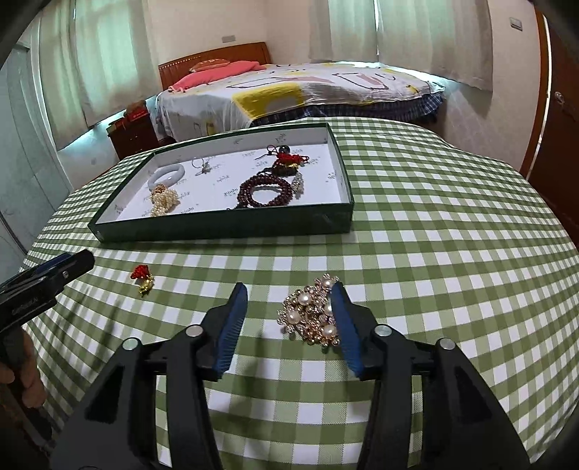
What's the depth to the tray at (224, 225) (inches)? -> 7.8 in
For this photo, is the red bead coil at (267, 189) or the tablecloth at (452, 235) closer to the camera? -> the tablecloth
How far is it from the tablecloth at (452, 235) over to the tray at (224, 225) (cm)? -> 22.5 cm
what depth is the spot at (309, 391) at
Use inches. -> 4.4 in
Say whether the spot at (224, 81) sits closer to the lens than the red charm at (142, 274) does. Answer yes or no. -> no
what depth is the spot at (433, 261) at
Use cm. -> 16.5 cm
